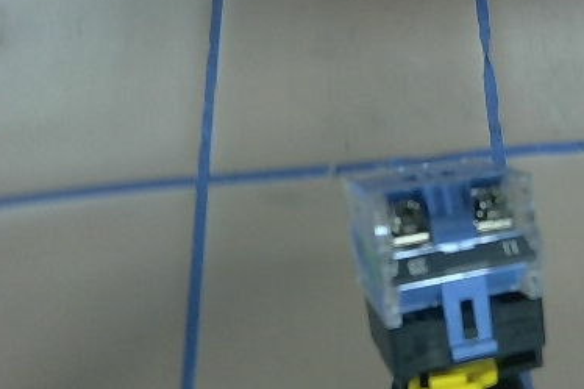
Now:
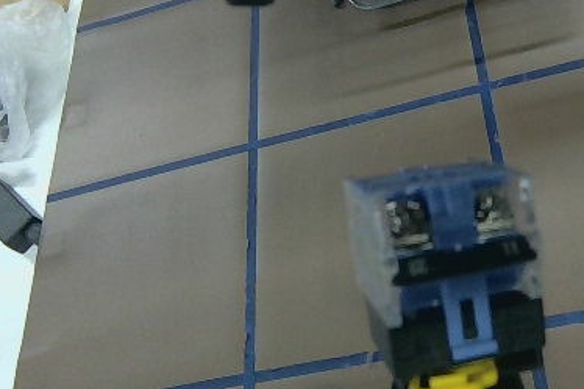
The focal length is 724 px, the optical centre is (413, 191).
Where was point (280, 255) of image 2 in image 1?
[244, 64]
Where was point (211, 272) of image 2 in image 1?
[168, 74]
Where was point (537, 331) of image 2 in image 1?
on the gripper
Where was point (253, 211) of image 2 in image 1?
[218, 18]
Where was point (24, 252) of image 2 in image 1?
out of view
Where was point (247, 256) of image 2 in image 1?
[208, 62]
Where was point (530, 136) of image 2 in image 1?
out of view
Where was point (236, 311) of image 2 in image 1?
[193, 114]
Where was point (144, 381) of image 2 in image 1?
[87, 174]
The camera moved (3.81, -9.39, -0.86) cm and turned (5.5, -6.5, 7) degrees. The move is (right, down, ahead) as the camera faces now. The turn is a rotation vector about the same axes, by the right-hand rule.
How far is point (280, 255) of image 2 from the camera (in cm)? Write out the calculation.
Match in image 1: (244, 64)
Lens distortion: small
Corrected for the turn = (244, 64) rotated by (-5.5, 6.5, -7) degrees = (320, 152)
Disparity in y = 152 - 255 = -103 px
Pixels from centre = 152 - 191 = -39 px
Depth = (focal length × move down - pixels from centre × move ahead) / disparity = (724 × (-9.39) - (-39) × (-0.86)) / (-103) = (-6798.36 - 33.54) / (-103) = -6831.9 / (-103) = 66.3 cm
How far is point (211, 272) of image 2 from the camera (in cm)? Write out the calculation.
Match in image 1: (168, 74)
Lens distortion: small
Corrected for the turn = (168, 74) rotated by (-5.5, 6.5, -7) degrees = (250, 171)
Disparity in y = 171 - 272 = -101 px
Pixels from centre = 171 - 191 = -20 px
Depth = (focal length × move down - pixels from centre × move ahead) / disparity = (724 × (-9.39) - (-20) × (-0.86)) / (-101) = (-6798.36 - 17.2) / (-101) = -6815.56 / (-101) = 67.5 cm
